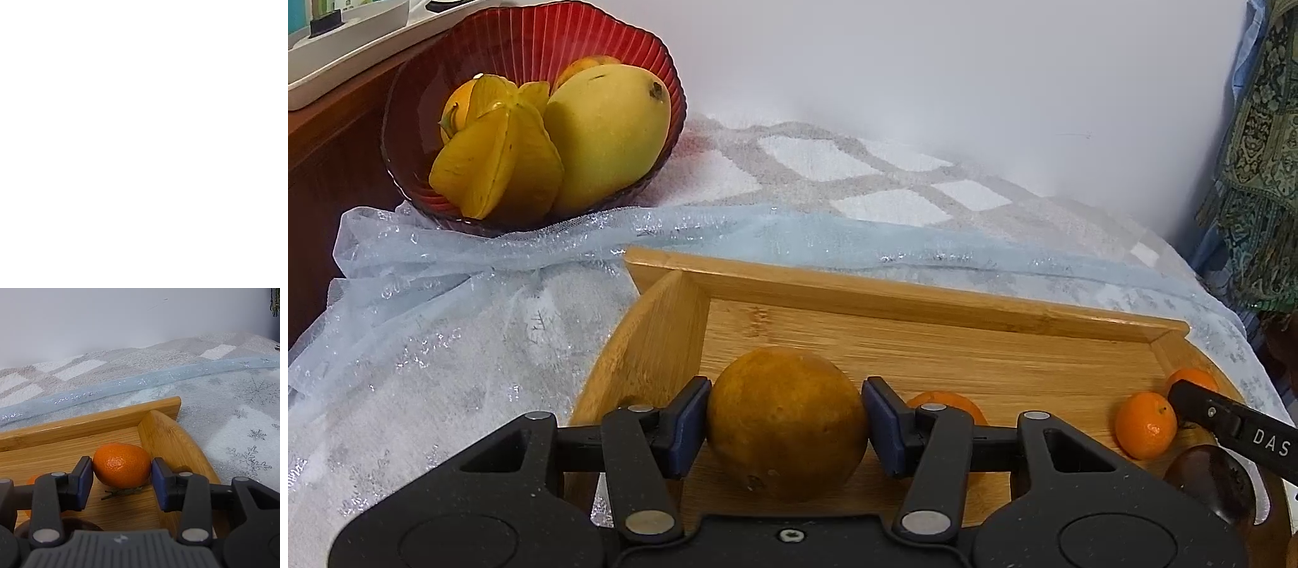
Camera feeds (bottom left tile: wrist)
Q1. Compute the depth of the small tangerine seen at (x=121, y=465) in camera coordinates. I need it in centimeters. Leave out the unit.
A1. 13.6

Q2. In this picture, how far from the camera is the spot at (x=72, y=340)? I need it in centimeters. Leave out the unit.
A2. 47.9

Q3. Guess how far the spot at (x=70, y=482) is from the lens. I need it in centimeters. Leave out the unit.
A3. 10.2

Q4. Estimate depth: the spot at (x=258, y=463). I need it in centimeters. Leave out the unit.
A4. 19.1

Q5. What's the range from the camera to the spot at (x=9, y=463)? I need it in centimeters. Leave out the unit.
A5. 21.4

